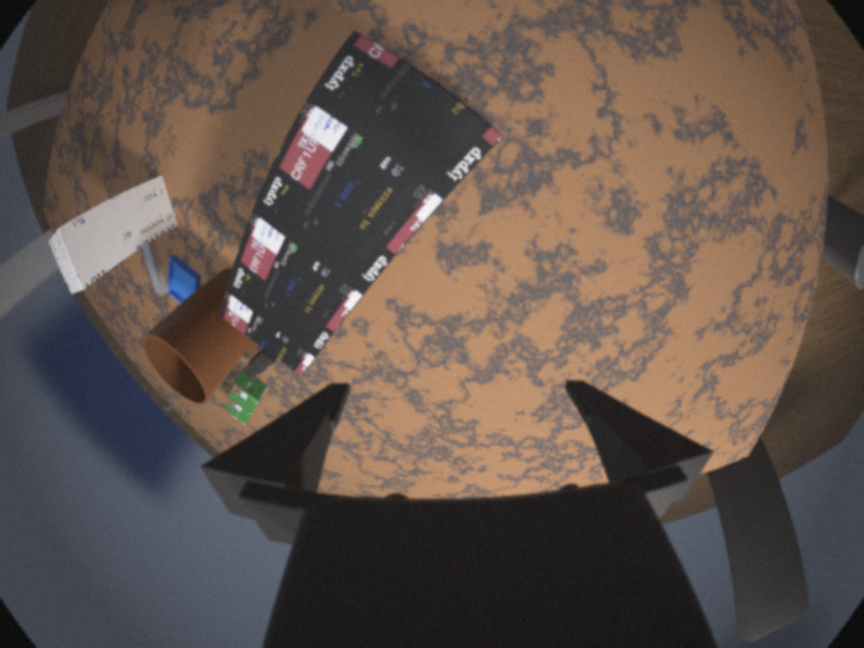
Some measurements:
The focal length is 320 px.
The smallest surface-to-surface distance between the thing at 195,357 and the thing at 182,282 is 0.9 inches.
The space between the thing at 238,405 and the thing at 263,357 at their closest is 1.1 inches.
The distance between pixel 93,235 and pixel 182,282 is 6.2 inches.
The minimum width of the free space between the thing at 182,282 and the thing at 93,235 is 1.3 inches.
